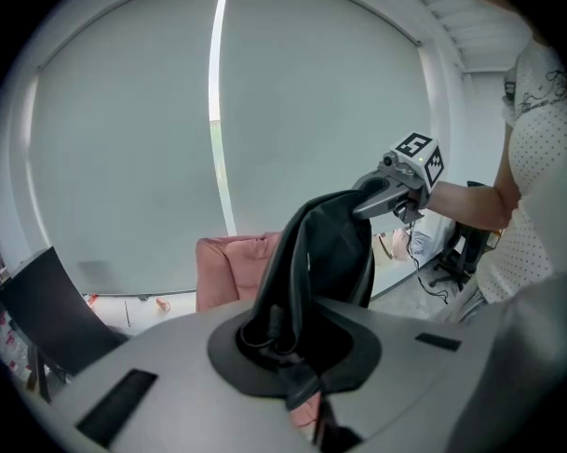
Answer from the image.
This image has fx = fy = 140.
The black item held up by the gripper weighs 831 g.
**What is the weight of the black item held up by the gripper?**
831 g

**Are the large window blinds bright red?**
No, they're pale grey.

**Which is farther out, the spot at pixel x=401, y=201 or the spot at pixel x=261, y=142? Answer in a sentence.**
The more distant is the spot at pixel x=261, y=142.

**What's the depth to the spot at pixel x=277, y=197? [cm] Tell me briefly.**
Around 71cm.

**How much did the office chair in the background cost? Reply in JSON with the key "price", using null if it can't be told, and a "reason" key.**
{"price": null, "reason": "The photo doesn't show what the chair cost."}

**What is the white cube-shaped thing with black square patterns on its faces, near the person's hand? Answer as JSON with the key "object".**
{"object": "a cube with fiducial markers on it"}

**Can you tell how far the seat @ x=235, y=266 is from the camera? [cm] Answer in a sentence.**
I'd estimate 60cm.

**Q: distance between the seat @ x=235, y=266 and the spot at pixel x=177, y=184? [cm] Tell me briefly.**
Just about 47cm.

